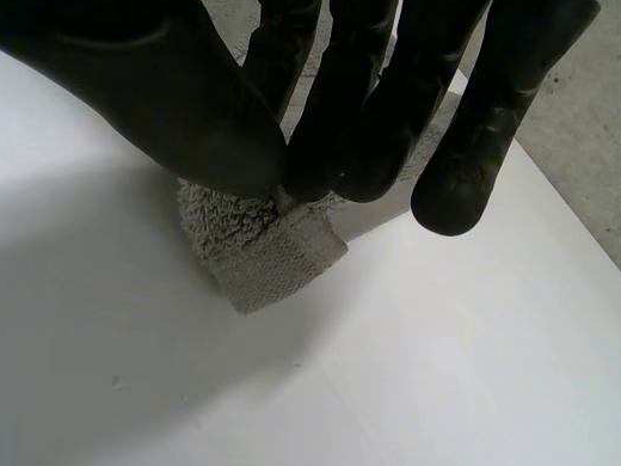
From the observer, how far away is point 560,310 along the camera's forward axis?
0.364 m

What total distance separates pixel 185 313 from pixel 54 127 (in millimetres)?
76

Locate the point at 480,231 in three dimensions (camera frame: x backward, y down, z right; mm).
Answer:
(-349, -1, 125)

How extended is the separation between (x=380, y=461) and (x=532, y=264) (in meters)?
0.271

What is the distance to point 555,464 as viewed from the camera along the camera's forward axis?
0.239 meters

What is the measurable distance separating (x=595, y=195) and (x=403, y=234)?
438 mm

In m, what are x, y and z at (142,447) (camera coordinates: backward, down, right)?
(-0.115, 0.054, -0.042)

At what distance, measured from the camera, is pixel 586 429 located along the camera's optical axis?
0.281 m

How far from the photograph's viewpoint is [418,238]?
279 mm

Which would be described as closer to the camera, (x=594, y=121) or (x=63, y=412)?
(x=63, y=412)

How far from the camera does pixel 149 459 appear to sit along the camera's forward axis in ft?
0.378

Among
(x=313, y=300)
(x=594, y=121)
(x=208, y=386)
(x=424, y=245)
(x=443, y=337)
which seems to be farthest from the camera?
(x=594, y=121)

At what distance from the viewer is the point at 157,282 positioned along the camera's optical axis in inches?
5.70

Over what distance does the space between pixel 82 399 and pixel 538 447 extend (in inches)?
8.69

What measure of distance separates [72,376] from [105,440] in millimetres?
17

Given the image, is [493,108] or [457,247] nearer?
[493,108]

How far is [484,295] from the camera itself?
0.959 feet

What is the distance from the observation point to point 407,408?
7.47 inches

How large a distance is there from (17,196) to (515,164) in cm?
51.7

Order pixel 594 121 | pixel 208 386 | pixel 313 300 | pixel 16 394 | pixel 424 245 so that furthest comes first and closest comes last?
pixel 594 121 > pixel 424 245 > pixel 313 300 > pixel 208 386 > pixel 16 394

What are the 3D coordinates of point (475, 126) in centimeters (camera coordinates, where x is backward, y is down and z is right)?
(-11.6, -2.6, 4.0)

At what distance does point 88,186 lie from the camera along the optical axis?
0.148m

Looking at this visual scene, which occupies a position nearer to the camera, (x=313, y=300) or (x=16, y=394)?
(x=16, y=394)
